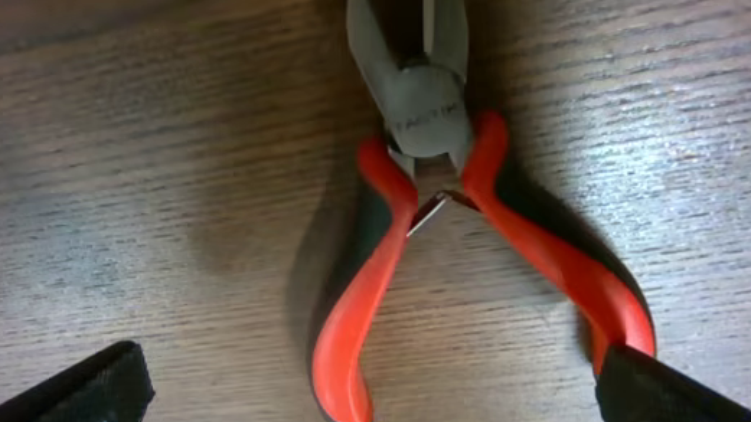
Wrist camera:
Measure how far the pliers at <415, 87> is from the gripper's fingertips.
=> 57 mm
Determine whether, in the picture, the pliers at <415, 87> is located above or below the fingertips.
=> above
